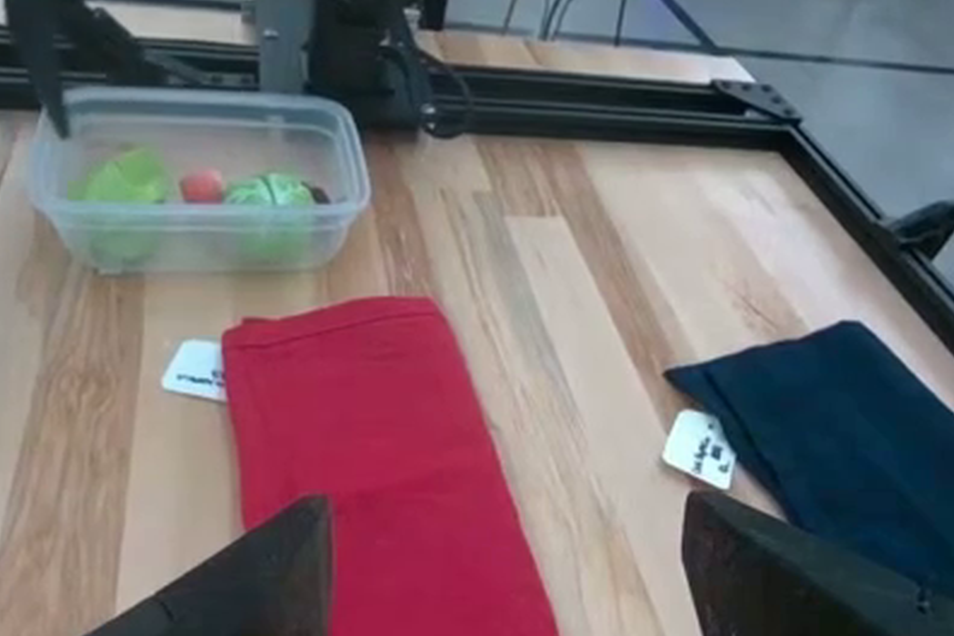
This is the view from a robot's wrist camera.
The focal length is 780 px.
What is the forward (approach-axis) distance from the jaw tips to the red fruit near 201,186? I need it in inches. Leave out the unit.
14.0
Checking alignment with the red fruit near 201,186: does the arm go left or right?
left
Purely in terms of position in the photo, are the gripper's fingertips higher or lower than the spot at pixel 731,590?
higher
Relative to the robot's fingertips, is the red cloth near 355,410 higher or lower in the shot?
higher
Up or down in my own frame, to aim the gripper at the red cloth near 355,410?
down
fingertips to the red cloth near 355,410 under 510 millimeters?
yep
